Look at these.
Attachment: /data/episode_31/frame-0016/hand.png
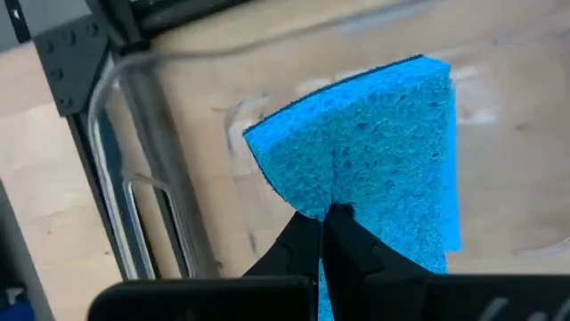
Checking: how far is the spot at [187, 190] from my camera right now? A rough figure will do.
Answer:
220 mm from the camera.
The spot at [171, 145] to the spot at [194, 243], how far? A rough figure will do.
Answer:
77 mm
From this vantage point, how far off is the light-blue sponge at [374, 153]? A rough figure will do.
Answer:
Looks like 100 mm.
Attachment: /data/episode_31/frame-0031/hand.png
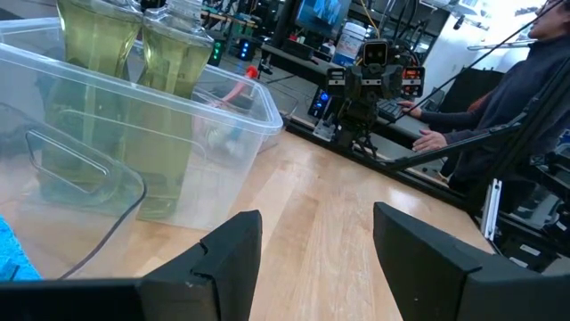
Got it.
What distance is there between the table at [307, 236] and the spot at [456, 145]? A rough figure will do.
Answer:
Roughly 500 mm in a straight line.
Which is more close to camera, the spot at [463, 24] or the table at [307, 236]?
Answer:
The nearer one is the table at [307, 236].
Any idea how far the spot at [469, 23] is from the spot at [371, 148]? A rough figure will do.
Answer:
4784 mm
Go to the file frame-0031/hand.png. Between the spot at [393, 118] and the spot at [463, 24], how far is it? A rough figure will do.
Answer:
~4357 mm
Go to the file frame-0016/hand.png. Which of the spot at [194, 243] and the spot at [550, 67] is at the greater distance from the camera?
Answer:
My answer is the spot at [194, 243].
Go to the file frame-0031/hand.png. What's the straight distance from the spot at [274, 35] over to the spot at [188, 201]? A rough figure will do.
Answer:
Roughly 1052 mm in a straight line.
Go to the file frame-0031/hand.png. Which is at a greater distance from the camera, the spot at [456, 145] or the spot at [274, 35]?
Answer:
Probably the spot at [274, 35].
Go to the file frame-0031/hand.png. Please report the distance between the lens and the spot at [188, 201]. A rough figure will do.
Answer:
The depth is 307 mm.
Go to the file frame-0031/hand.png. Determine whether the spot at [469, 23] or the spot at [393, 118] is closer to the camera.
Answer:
the spot at [393, 118]
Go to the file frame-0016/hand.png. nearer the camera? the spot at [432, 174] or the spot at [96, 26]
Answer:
Closer: the spot at [432, 174]
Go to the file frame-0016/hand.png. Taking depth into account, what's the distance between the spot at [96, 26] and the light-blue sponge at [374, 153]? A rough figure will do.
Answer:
approx 189 mm
